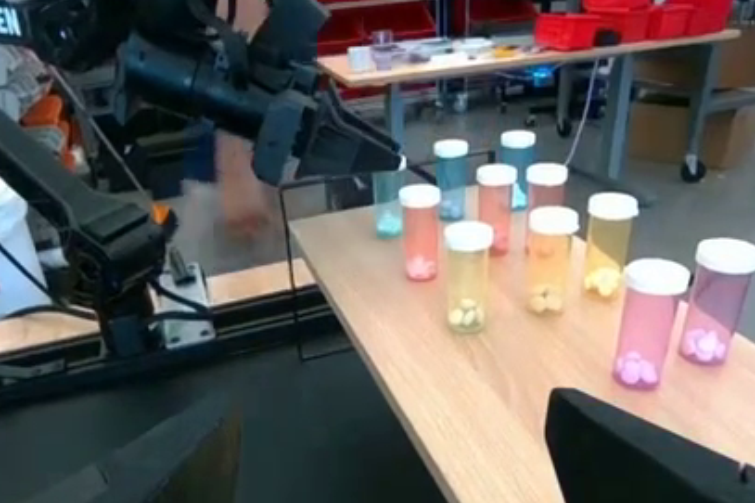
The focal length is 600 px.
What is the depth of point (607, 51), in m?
2.475
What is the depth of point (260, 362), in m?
0.592
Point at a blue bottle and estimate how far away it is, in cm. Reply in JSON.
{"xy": [449, 149], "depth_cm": 46.8}
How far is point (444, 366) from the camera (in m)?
0.327
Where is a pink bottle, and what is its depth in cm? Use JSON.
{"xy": [655, 277], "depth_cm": 27.4}
